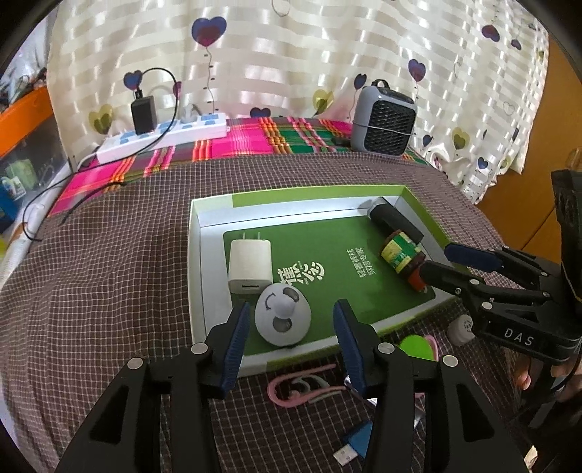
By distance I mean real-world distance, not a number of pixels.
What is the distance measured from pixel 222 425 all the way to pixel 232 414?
0.034 feet

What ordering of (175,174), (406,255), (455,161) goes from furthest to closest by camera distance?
1. (455,161)
2. (175,174)
3. (406,255)

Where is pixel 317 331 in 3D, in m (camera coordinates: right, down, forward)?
(0.020, 0.061, 0.154)

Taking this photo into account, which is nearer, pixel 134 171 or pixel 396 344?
pixel 396 344

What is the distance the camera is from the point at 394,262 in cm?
18.5

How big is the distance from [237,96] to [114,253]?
0.378 m

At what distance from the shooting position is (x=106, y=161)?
27.4 centimetres

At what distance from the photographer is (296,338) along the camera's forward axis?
136 millimetres

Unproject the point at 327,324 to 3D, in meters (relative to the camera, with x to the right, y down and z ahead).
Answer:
(0.028, 0.057, 0.158)

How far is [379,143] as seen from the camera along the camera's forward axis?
1.091 ft

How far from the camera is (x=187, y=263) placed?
137 mm

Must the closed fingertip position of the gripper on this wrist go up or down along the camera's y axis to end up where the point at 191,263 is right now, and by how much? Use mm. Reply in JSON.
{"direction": "up", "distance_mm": 24}

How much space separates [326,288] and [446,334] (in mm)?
127

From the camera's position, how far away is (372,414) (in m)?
0.118

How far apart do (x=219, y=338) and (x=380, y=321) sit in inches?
5.19

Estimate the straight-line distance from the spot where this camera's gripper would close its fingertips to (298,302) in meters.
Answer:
0.018

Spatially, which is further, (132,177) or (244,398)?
(132,177)

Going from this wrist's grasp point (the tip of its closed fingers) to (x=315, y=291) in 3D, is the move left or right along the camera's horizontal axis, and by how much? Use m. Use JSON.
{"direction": "right", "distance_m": 0.021}

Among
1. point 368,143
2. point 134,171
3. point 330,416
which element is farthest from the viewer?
point 368,143

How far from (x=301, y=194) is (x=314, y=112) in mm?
354

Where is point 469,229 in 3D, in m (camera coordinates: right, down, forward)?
(0.285, -0.028, 0.272)

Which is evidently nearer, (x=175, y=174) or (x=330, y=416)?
(x=330, y=416)

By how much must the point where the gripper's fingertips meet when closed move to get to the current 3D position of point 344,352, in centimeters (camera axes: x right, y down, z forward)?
(2.5, 1.2, -4.1)

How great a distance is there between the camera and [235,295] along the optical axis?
163 millimetres

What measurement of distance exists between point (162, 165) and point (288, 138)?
21.8 cm

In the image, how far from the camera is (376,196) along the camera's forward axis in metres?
0.239

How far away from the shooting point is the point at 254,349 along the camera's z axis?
13.9 centimetres
